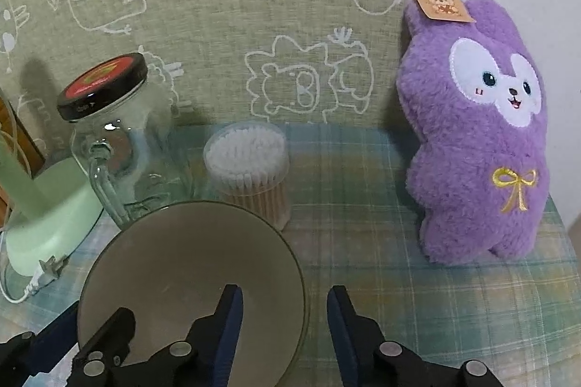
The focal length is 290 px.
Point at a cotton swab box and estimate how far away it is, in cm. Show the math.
Position in the image: (248, 155)
Opposite edges: (209, 177), (286, 174)
Span in the image = √((286 − 209)² + (177 − 174)²) = 77 px
True span ≈ 5.0 cm
Distance = focal length × true span / span in the image = 290 × 5.0 / 77 = 18.8 cm
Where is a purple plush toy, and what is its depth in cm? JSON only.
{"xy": [468, 81], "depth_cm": 14.6}
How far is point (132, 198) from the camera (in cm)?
19.1
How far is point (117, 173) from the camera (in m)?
0.17
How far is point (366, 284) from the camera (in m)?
0.20
